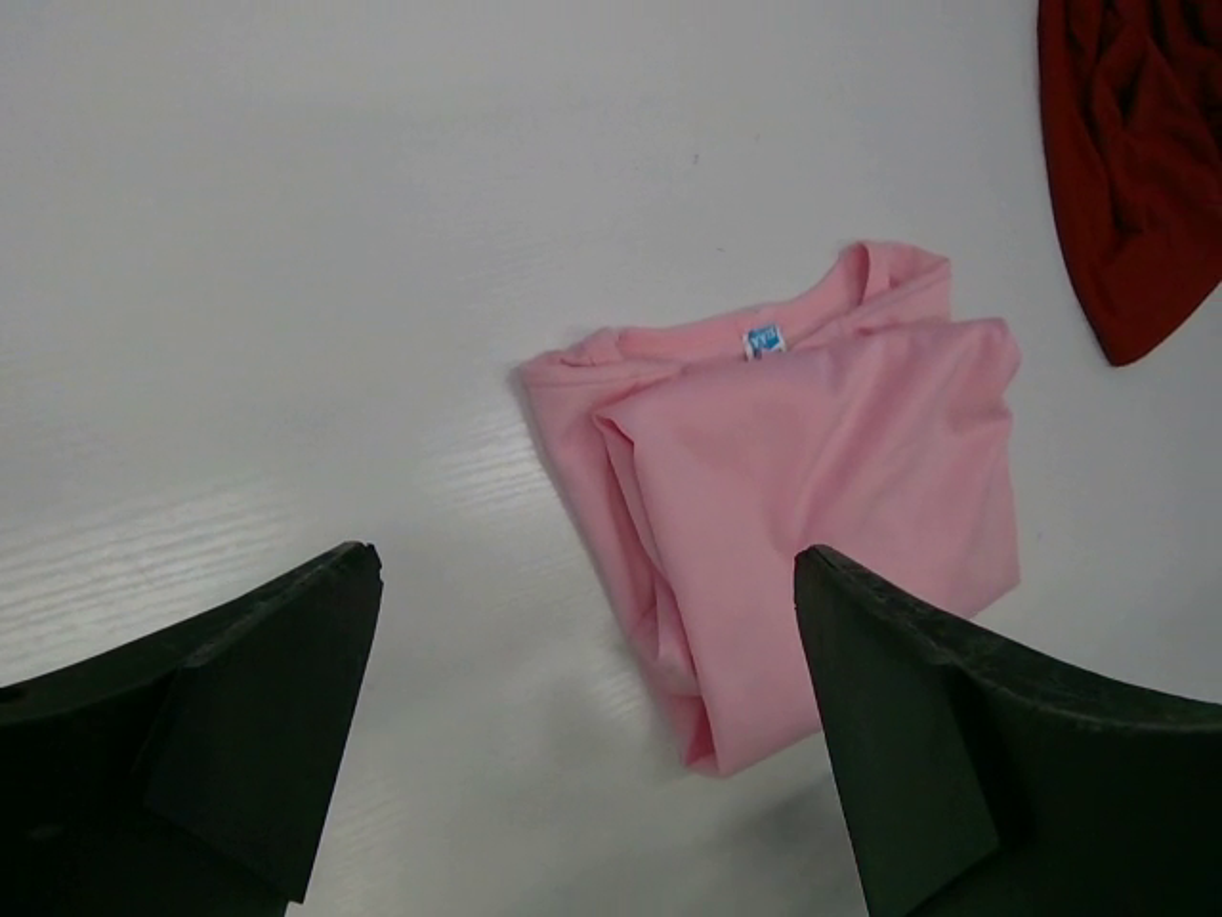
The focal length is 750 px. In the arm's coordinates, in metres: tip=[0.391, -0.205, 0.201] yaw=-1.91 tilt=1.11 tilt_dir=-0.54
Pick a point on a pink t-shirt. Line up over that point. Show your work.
Pink t-shirt: pixel (711, 457)
Where the gripper would land: (438, 580)
Error right in the image ≈ 0.120 m
Error up in the image ≈ 0.057 m
Image right, in the arm's axes = (cos(yaw), sin(yaw)) = (cos(-1.91), sin(-1.91)) = (-0.333, -0.943)
Image up, in the arm's axes = (-sin(yaw), cos(yaw)) = (0.943, -0.333)
Move = error right × image right + error up × image up = 0.120 × (-0.333, -0.943) + 0.057 × (0.943, -0.333) = (0.014, -0.132) m
Target = tip + move = (0.391, -0.205) + (0.014, -0.132) = (0.405, -0.337) m
Length of the move = √(0.014² + (-0.132)²) = 0.133 m
Already lined up (within 0.02 m)? 0.133 ≥ 0.02, so no
